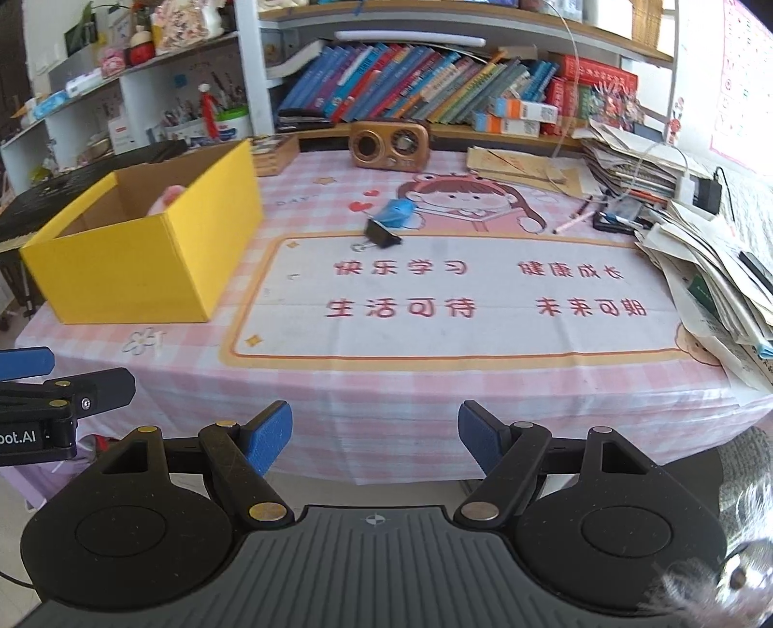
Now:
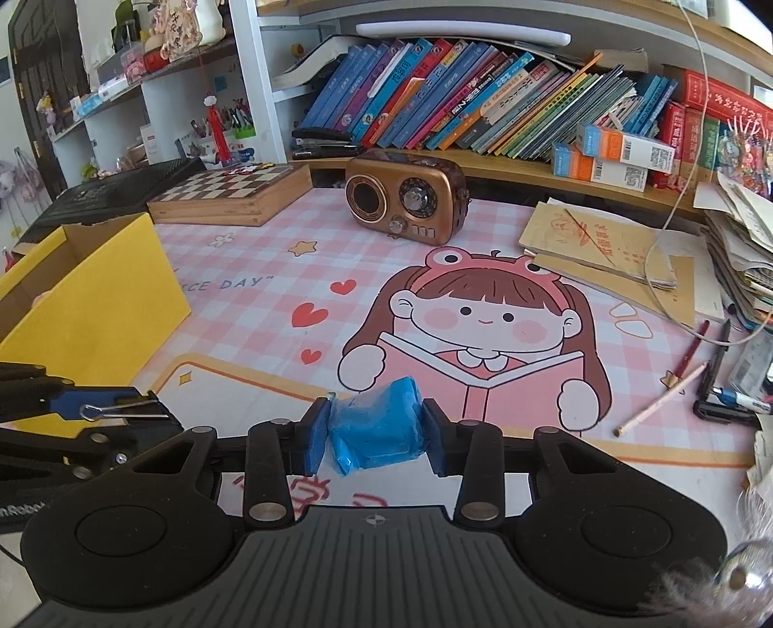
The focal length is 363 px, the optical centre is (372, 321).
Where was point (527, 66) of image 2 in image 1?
[454, 61]
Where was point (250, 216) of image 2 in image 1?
[270, 167]
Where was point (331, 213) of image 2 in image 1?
[330, 163]
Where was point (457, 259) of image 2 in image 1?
[432, 177]
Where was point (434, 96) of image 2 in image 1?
[387, 83]
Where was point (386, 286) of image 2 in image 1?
[399, 190]
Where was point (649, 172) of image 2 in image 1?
[540, 124]
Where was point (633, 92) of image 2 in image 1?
[527, 74]
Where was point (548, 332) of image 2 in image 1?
[500, 201]
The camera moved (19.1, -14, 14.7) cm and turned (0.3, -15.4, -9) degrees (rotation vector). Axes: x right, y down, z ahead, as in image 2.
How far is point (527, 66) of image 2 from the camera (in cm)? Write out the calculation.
In image 1: (454, 61)
Lens distortion: too large to triangulate
Estimated depth ≈ 39.5 cm
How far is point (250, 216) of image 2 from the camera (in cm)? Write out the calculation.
In image 1: (270, 167)
Lens distortion: too large to triangulate
Estimated depth ≈ 46.5 cm
